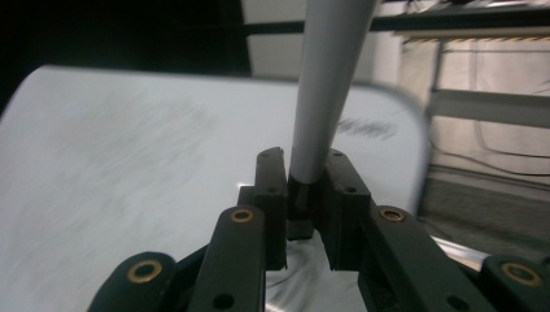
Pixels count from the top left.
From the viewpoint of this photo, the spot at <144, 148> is eighteen centimetres away.
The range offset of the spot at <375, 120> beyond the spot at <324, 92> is six centimetres.
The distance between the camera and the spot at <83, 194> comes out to nineteen centimetres.
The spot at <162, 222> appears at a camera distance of sixteen centimetres.
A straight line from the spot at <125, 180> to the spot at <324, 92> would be sixteen centimetres long.
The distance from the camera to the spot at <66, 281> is seventeen centimetres.
